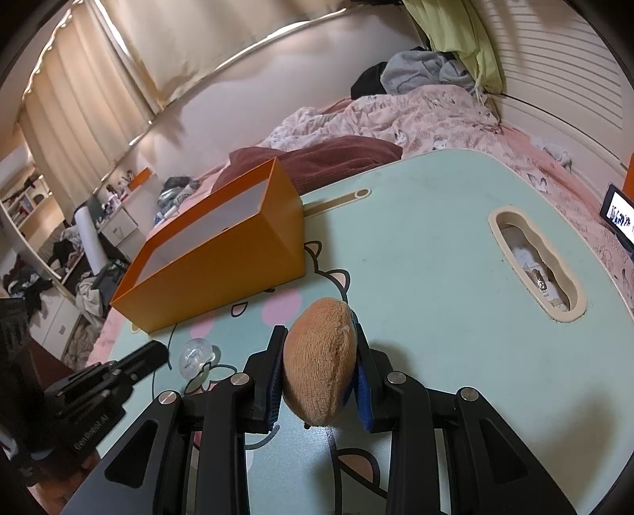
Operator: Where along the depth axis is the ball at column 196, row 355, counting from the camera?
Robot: 19.0 centimetres
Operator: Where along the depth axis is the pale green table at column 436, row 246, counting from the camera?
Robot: 15.9 centimetres
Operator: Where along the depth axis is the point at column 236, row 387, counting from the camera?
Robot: 7.2 centimetres
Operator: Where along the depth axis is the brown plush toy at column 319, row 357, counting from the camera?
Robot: 8.3 centimetres
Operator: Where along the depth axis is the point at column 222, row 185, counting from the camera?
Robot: 38.3 centimetres
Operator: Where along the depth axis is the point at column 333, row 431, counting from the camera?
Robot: 10.6 centimetres
